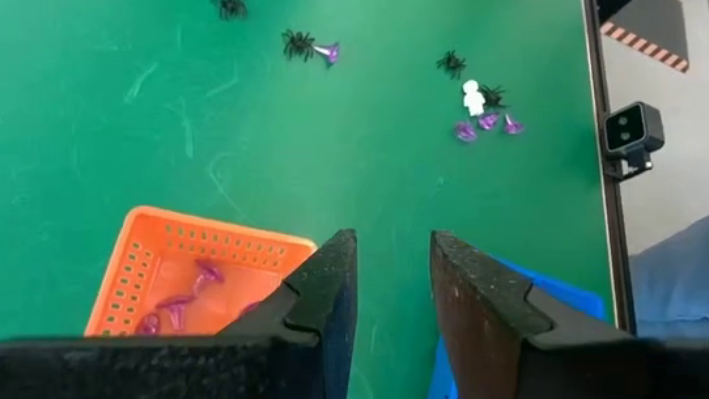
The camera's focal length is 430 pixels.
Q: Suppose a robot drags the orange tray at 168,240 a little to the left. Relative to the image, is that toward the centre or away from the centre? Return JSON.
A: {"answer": "away from the centre"}
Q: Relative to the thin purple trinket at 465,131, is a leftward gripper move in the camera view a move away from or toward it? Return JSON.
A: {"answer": "away from"}
